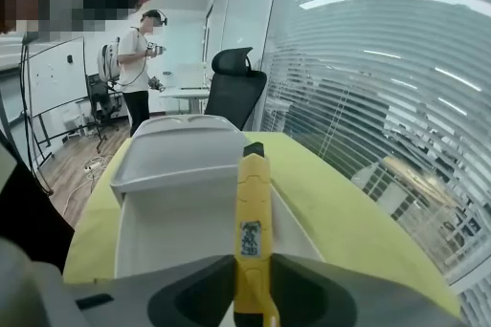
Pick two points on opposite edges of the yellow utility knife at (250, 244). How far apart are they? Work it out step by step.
True size ≈ 2.8 cm
Edge pixels: (235, 245), (272, 243)
Apparent size = √((272 - 235)² + (245 - 243)²) = 37 px
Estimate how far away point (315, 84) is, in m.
0.428
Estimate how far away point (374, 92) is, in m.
0.267
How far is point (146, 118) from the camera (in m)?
1.350
